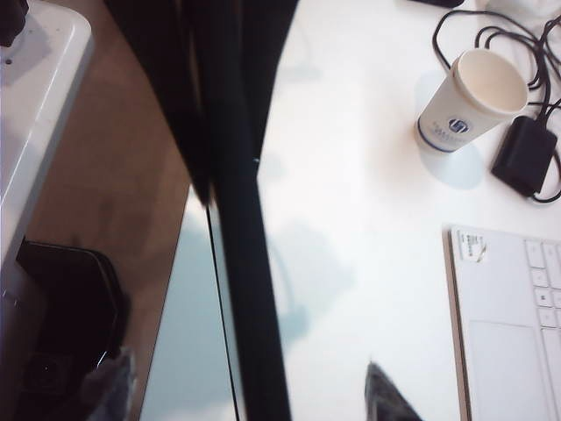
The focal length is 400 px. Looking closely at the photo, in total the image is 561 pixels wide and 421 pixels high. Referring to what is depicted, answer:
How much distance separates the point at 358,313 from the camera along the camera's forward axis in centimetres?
34.5

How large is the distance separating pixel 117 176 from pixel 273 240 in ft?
3.152

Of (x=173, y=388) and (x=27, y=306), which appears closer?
(x=173, y=388)

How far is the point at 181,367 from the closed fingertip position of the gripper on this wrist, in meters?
0.227

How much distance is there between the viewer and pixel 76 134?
1.194 metres

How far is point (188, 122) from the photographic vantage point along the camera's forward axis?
102 millimetres

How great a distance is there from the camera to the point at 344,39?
0.473 metres

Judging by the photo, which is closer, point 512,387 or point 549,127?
point 512,387

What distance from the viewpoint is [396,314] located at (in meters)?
0.353

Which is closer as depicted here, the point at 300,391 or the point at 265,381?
the point at 265,381

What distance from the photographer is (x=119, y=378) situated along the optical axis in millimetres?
88

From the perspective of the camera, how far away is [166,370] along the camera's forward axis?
0.293 metres

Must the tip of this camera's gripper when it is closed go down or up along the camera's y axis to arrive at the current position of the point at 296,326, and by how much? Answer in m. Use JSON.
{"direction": "down", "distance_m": 0.060}

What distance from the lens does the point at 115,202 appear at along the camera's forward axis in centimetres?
114.4

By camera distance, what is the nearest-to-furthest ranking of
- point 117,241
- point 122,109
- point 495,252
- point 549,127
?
point 495,252
point 549,127
point 117,241
point 122,109

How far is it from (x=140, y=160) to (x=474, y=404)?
1.109 m

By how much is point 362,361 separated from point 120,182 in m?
1.022

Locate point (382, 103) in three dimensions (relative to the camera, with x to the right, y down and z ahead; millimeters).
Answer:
(109, -118, 447)

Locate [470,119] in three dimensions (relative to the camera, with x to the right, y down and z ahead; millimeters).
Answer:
(170, -82, 369)

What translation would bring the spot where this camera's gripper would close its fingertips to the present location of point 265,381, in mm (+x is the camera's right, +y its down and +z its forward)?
(5, -4, -19)

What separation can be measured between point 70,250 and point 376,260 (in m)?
0.852

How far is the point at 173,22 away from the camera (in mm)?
96

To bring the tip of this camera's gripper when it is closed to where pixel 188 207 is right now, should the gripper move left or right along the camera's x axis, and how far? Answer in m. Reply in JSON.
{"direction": "left", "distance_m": 0.076}

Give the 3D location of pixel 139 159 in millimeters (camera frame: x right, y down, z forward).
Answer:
(-442, -152, 1213)

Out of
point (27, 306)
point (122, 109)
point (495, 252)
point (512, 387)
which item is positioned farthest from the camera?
point (122, 109)

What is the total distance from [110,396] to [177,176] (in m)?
1.185

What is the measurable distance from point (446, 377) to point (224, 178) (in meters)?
0.333
